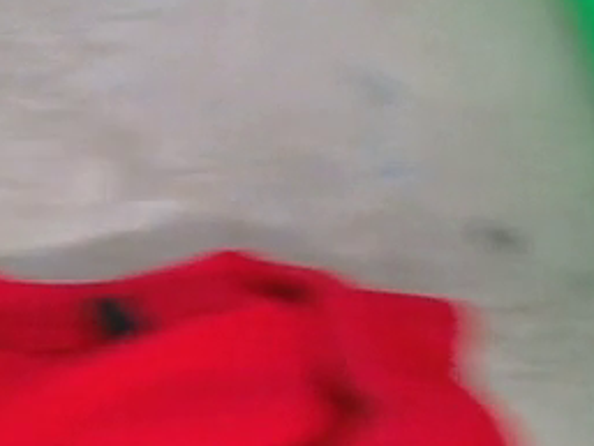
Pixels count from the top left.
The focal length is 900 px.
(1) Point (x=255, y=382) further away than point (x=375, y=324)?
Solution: No.
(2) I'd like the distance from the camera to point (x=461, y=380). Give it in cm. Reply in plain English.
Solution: Approximately 32.7 cm.
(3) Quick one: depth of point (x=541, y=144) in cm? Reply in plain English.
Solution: 48.9 cm, roughly.
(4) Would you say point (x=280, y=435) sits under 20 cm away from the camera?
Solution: No.
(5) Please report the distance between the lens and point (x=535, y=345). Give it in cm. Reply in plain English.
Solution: I'd say 43.2 cm.
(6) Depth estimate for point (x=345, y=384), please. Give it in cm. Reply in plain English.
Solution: I'd say 29.0 cm.
